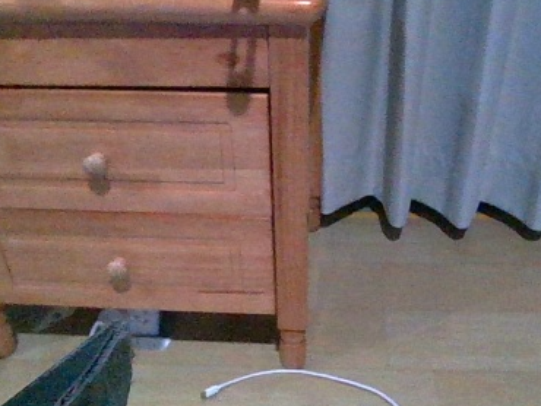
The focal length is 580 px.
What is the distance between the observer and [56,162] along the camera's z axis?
0.654 metres

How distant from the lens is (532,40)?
2.800 feet

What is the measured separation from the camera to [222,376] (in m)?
0.817

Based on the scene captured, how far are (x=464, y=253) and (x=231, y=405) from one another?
519 mm

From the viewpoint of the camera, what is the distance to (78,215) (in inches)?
27.10

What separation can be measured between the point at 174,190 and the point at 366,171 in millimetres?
461

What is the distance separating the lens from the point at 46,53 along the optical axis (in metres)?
0.589

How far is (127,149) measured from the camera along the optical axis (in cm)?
63.4

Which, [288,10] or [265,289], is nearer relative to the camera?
[288,10]

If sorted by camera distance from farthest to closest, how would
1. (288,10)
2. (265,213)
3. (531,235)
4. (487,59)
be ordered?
(531,235) → (487,59) → (265,213) → (288,10)

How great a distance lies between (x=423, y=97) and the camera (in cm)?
93.8

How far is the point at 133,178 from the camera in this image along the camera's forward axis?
2.138 ft

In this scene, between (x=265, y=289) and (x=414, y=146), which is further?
(x=414, y=146)

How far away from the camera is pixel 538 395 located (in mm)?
759

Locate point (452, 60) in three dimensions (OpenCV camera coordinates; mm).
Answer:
(286, -224, 897)

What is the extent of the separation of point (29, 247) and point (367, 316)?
0.500 m

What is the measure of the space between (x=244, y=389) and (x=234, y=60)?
0.453 metres

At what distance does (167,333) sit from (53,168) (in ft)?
1.127

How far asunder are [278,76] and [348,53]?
379 millimetres

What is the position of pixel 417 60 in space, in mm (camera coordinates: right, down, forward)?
(230, -223, 899)

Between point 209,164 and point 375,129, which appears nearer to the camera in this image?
point 209,164

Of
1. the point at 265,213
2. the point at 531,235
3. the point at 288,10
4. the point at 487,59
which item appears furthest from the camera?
the point at 531,235

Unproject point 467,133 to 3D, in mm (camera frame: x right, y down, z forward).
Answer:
(322, -114, 932)
